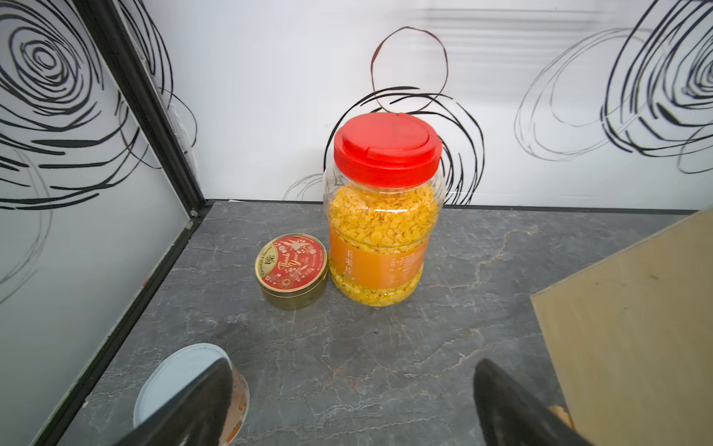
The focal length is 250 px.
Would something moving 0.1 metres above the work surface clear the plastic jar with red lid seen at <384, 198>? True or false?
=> False
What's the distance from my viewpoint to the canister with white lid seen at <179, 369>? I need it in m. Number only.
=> 0.225
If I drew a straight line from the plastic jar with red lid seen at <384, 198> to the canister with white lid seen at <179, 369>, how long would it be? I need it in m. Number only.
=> 0.238
